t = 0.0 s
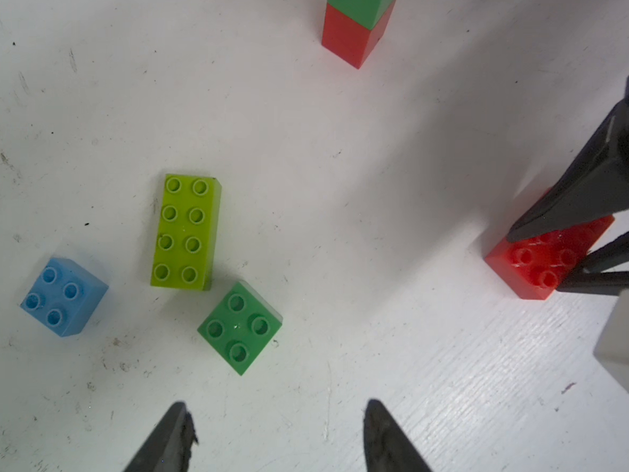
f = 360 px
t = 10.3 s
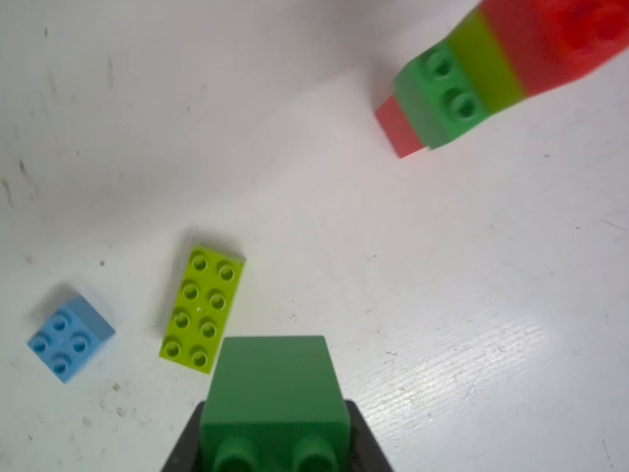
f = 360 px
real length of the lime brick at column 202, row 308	6.4cm
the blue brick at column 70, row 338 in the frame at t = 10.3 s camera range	20.6cm
